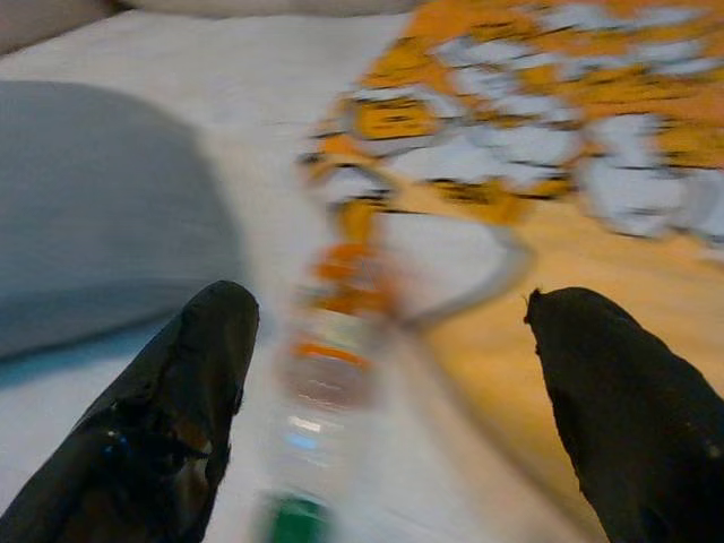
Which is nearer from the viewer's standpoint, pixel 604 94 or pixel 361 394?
pixel 361 394

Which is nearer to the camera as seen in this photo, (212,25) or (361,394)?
(361,394)

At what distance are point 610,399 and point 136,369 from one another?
0.073 meters

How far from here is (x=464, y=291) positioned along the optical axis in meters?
0.264

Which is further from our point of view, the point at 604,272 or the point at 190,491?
the point at 604,272

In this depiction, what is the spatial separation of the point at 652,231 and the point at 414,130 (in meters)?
0.247

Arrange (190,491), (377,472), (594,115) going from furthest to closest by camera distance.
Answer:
(594,115), (377,472), (190,491)

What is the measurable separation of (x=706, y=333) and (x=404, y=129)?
0.348 meters

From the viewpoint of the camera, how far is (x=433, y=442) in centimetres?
24.1

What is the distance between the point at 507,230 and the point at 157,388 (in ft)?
0.902

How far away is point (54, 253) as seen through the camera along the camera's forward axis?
0.765ft

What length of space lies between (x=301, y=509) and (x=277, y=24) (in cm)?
87.9

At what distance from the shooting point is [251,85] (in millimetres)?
641

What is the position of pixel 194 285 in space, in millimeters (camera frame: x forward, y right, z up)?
(248, -90, -8)

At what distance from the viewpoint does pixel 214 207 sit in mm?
273

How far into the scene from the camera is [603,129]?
0.488 metres

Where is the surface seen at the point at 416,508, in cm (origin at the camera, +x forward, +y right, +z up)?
(21.9, 2.6, -11.3)

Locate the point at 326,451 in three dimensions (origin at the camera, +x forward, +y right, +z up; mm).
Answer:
(240, -19, -94)

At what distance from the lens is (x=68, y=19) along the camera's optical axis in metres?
0.871

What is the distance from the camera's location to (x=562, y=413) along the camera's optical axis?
0.291ft

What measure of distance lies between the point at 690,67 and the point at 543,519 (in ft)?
2.196

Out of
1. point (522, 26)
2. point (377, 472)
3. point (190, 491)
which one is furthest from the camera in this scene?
point (522, 26)

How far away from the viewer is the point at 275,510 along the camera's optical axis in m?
0.214
